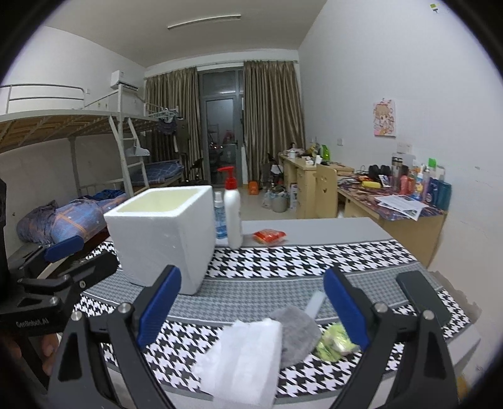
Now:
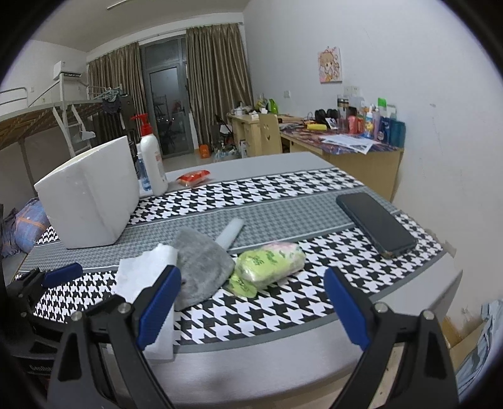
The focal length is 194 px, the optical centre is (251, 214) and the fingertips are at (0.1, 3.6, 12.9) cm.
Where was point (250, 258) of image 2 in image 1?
[339, 333]
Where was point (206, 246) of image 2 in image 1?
[306, 322]
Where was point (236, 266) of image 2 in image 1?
[324, 337]
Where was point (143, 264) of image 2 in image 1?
[252, 335]
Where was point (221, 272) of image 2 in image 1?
[312, 341]
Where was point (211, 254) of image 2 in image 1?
[308, 328]
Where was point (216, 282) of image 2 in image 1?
[308, 350]
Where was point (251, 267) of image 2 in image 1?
[341, 341]
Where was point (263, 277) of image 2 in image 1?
[349, 349]
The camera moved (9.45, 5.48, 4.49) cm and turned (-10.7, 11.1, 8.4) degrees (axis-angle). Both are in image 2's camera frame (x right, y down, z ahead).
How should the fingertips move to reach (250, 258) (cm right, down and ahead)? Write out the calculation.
Same point in image 1: (339, 333)
Lens distortion: too large to triangulate
Estimated depth ~ 20.2 cm
Right of the camera = (x - centre x) * depth / focal length = (250 - 251) * 20.2 / 194 = -0.1 cm
Down from the camera = (y - centre y) * depth / focal length = (258 - 214) * 20.2 / 194 = 4.6 cm
Offset = (right, down, depth) - fingertips = (-0.1, 4.6, 20.2) - (0.1, 3.6, 12.9) = (-0.2, 1.0, 7.3) cm
Between the fingers? no
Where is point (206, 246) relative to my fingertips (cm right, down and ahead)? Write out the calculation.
Same point in image 1: (306, 322)
Lens distortion: too large to triangulate
Estimated depth ~ 21.3 cm
Right of the camera ~ -5.1 cm
Down from the camera ~ 3.7 cm
Offset = (right, down, depth) - fingertips = (-5.1, 3.7, 21.3) - (0.1, 3.6, 12.9) = (-5.2, 0.1, 8.4) cm
Between the fingers? no
